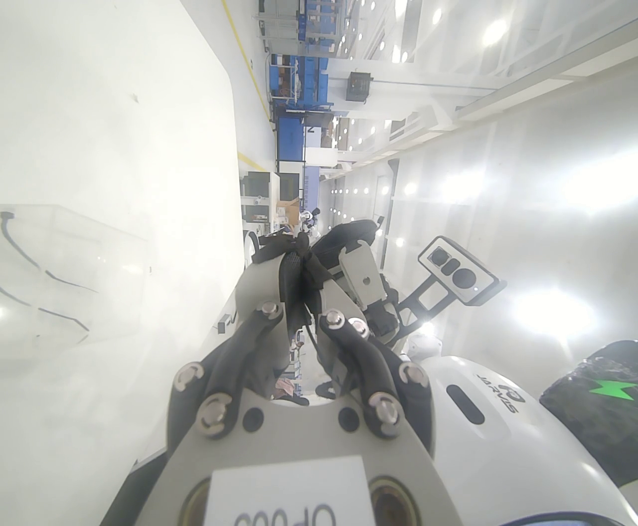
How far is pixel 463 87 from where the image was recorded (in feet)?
13.992

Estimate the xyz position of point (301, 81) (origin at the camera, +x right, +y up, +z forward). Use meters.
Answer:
(-0.120, 3.876, 4.805)

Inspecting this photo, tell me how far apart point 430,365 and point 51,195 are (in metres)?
0.614

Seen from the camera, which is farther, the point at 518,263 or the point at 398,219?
the point at 398,219

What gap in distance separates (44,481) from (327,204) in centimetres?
701.2

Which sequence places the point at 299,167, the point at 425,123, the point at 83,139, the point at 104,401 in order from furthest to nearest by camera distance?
the point at 299,167
the point at 425,123
the point at 104,401
the point at 83,139

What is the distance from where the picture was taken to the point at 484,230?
159.25 inches

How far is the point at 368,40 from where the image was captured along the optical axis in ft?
15.027

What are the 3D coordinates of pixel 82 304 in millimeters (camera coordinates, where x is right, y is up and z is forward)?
(-204, -40, 202)

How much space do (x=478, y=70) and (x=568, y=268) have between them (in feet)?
11.888

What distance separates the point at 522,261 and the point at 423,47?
4.516 meters

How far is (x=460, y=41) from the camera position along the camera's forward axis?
155.67 inches

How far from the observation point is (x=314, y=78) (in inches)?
187.14

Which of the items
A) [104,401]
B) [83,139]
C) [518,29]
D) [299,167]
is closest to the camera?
[83,139]

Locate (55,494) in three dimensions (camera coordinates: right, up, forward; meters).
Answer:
(-0.203, -0.188, 0.179)

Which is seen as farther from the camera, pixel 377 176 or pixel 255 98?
pixel 377 176

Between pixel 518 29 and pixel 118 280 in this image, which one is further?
pixel 518 29

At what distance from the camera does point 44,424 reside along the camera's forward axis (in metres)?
0.170

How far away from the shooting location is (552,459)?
0.293 metres

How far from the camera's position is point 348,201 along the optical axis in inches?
269.85

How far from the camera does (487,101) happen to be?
3923mm

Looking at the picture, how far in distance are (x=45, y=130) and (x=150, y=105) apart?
6.41 inches

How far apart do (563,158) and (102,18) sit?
192.21 inches
